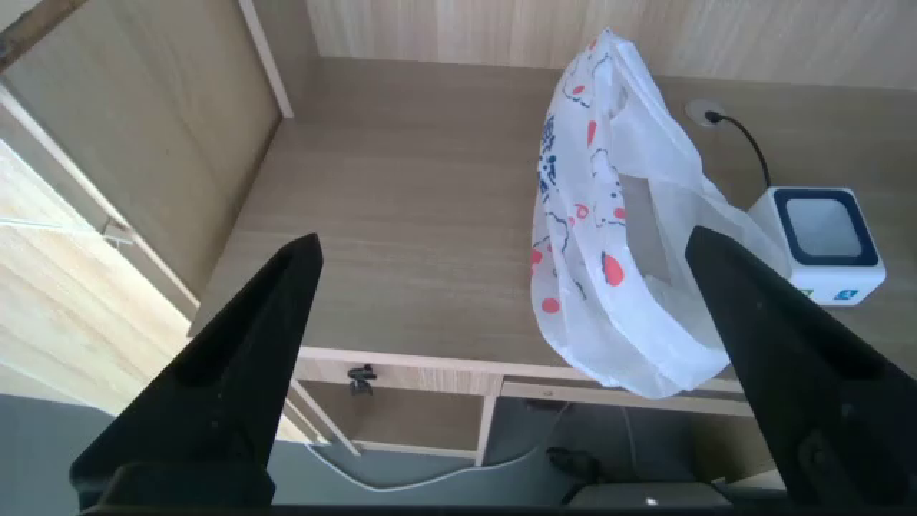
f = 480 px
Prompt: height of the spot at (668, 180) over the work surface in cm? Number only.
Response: 3.3

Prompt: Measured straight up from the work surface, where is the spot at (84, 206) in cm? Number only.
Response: 13.0

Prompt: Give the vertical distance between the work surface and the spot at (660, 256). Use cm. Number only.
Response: 0.0

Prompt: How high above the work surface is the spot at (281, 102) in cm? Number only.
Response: 2.5

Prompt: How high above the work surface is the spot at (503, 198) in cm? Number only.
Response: 0.0

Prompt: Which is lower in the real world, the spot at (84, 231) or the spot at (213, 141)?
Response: spot at (213, 141)

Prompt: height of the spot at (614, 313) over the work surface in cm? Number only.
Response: 6.8

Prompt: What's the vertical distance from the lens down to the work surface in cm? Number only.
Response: 41.0

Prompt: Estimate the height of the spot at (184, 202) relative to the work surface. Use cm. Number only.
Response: 5.7

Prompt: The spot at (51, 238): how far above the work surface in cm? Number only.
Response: 8.8

